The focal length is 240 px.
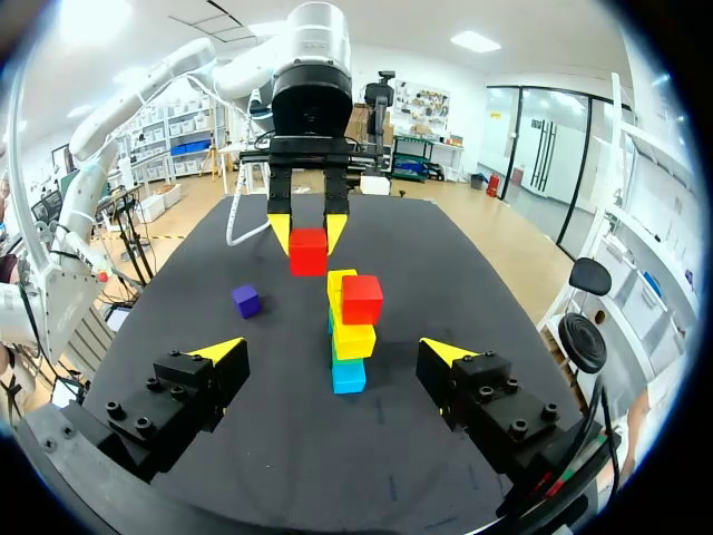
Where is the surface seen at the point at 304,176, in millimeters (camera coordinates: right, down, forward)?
(-589, -1317, 3543)

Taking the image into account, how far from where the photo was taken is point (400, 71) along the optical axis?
312.5 cm

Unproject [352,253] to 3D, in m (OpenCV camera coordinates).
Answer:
(0.020, -0.012, 0.443)

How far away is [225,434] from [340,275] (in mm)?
210

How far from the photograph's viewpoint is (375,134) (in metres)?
2.234

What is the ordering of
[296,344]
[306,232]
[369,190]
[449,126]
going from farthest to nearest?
[449,126] > [369,190] > [296,344] > [306,232]

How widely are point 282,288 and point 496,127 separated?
4992mm

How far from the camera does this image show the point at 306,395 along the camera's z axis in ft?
0.709

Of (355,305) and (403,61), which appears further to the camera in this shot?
(403,61)

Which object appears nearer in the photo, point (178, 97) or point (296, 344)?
point (296, 344)

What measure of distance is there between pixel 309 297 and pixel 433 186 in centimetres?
380.2

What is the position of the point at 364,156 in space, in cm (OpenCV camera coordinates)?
(2.3, -10.4, 22.1)

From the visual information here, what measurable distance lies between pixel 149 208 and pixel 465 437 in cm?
318.1

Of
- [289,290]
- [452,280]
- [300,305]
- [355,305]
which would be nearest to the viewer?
[355,305]

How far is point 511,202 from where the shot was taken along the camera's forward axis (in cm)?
335.8

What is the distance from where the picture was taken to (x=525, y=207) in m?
3.026

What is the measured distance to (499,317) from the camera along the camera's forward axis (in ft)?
1.025

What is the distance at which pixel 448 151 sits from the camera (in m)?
3.907

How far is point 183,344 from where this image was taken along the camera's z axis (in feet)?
0.800

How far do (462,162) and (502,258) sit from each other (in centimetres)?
302.1

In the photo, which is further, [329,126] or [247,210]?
[247,210]

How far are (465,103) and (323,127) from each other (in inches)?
195.53

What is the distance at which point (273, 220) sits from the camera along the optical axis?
0.649ft
